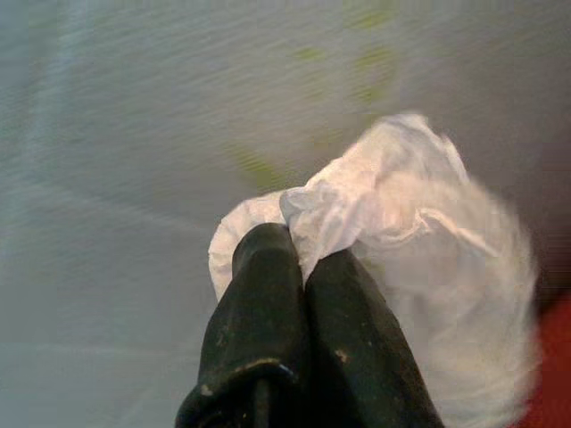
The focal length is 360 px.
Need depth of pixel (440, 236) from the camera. around 10.0 cm
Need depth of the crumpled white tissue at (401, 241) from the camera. around 9.7 cm
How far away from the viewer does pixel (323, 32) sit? around 10.2 cm
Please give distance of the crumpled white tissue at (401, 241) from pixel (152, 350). around 16.8 cm
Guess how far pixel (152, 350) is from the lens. around 20.5 cm
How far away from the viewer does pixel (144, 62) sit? around 9.6 cm
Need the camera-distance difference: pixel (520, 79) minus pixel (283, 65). around 2.0 cm
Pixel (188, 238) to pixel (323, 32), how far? around 9.2 cm
